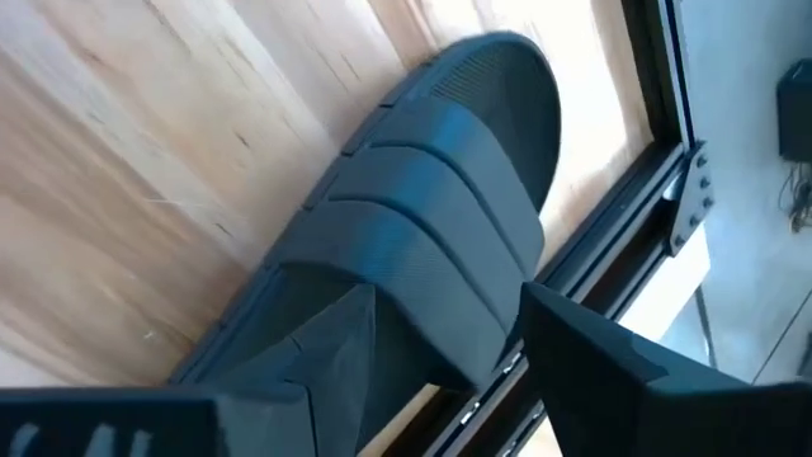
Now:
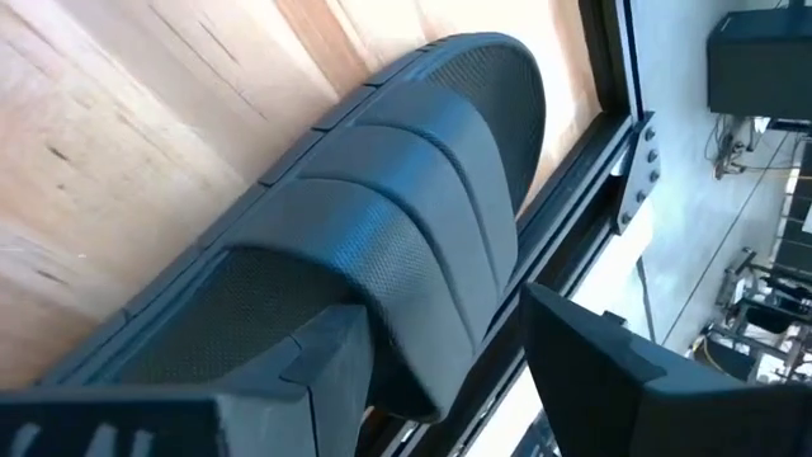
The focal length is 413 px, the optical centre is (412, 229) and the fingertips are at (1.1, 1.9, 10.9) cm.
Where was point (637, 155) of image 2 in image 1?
[689, 181]
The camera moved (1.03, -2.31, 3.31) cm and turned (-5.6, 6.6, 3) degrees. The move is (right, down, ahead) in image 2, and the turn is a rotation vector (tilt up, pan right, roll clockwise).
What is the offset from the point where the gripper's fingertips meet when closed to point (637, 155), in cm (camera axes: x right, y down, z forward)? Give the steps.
Same point in image 1: (689, 181)
Lens distortion: small
With the camera's turn undone = (689, 181) rotated by (5.6, -6.6, -3) degrees = (625, 131)
Disparity in y = 131 - 155 = -24 px
Pixels from centre = 131 - 229 = -98 px
Depth = (focal length × move down - pixels from centre × move ahead) / disparity = (413 × (-2.31) - (-98) × 3.31) / (-24) = (-954.03 - (-324.38)) / (-24) = -629.65 / (-24) = 26.2 cm
Right of the camera ≈ 14.4 cm
Down from the camera ≈ -4.8 cm
From the fingertips = (right, down, depth) - fingertips = (14.4, -4.8, 26.2) - (1.1, 1.9, 10.9) = (13.3, -6.7, 15.3) cm
Would closing now pinch that exact spot? no
